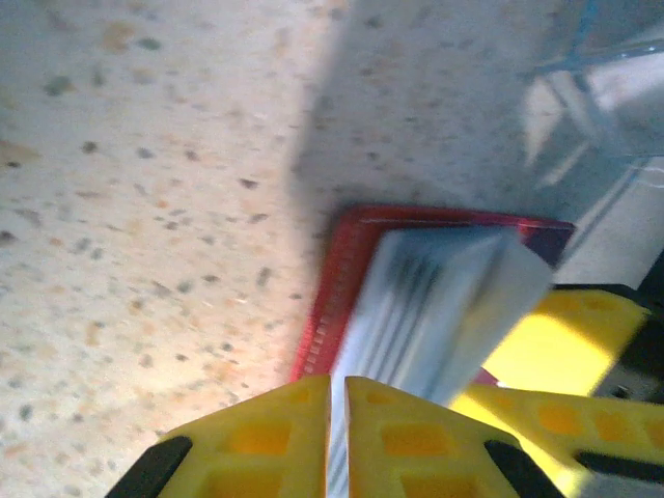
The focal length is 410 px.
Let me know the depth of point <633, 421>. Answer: 101 mm
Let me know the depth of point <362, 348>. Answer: 108 mm
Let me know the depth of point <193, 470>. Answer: 55 mm
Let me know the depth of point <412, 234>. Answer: 104 mm
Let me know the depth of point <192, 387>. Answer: 87 mm
